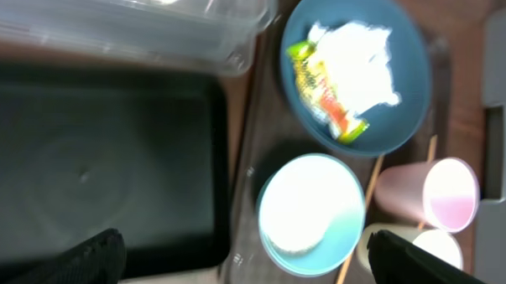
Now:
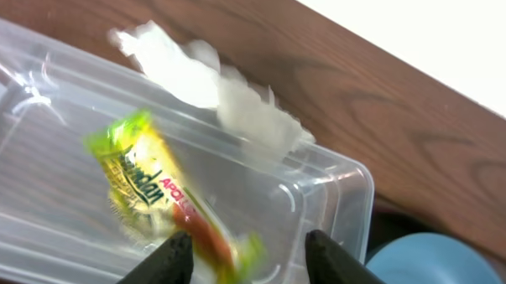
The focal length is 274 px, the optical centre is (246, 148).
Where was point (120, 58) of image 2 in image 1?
out of view
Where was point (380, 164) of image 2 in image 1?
out of view
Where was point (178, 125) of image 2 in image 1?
out of view
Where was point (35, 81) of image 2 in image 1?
out of view
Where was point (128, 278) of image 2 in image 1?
on the gripper
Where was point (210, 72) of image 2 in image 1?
out of view
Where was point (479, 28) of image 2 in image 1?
out of view
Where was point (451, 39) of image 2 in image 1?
out of view
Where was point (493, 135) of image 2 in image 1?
out of view
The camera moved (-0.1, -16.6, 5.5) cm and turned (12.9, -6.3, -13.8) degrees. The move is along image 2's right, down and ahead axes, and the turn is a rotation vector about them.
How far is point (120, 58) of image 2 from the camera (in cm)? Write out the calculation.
Same point in image 1: out of view, so can't triangulate
Depth by eye ≈ 28.2 cm
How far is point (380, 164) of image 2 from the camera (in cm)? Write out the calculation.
Same point in image 1: out of view, so can't triangulate
Depth by eye ≈ 32.9 cm
